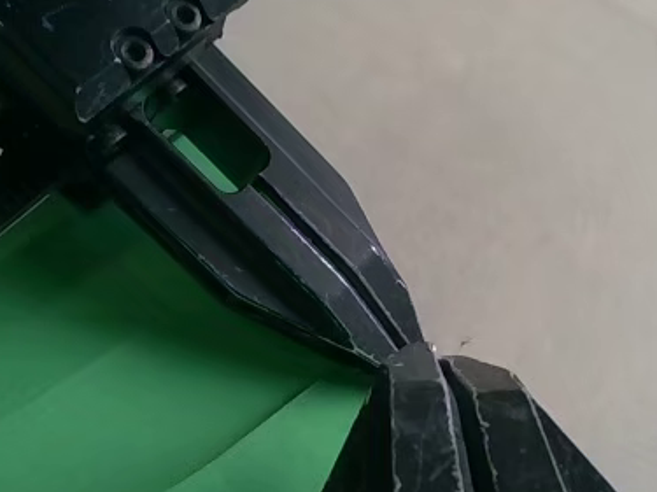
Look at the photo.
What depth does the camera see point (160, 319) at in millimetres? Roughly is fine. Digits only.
144
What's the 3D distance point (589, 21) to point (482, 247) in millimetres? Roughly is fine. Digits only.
102
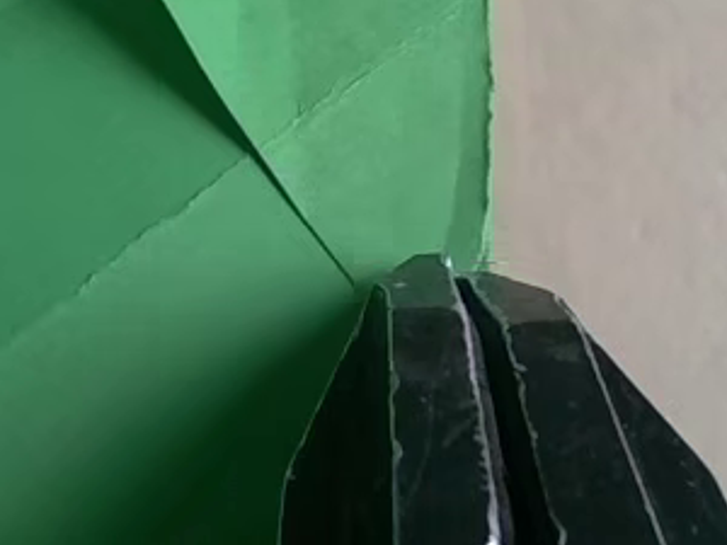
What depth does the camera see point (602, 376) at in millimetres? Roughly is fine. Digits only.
73
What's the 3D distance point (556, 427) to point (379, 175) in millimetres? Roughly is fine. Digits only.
49
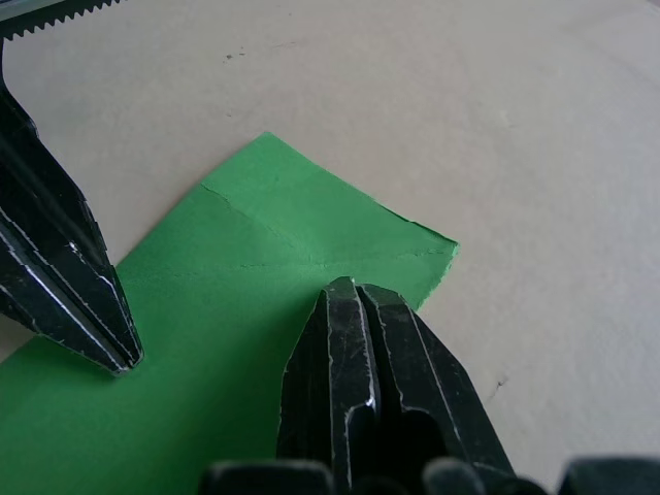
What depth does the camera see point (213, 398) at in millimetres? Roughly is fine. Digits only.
90
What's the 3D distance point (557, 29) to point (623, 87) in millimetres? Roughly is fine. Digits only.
42
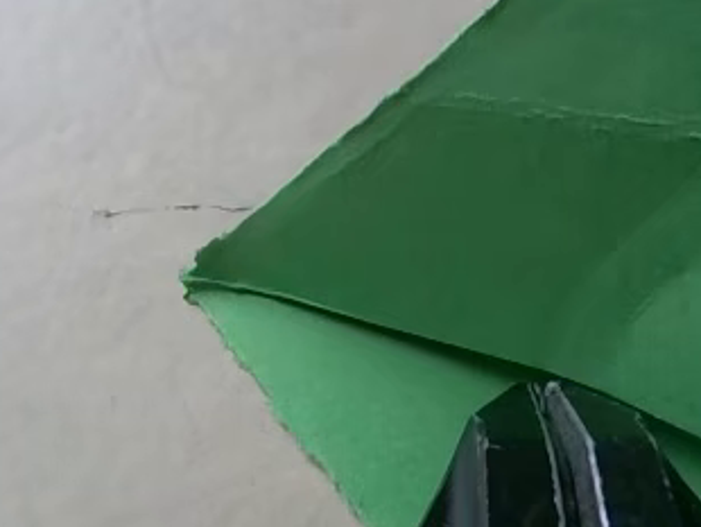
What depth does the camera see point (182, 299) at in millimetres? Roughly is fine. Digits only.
118
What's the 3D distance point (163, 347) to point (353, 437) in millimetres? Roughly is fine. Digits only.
29
